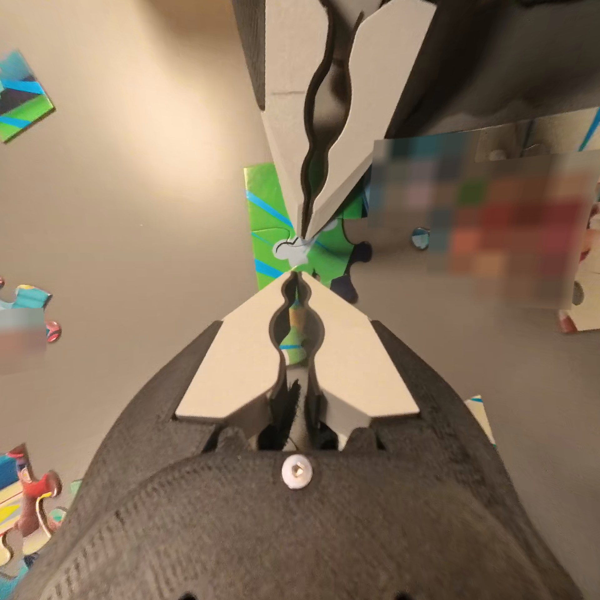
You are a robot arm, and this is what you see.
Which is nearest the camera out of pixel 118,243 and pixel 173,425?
pixel 173,425

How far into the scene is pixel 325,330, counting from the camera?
about 9.2 cm

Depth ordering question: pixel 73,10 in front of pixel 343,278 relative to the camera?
no

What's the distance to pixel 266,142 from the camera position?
about 16.6 cm

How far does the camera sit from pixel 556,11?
about 16.3 cm

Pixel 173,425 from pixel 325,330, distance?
about 5.4 cm

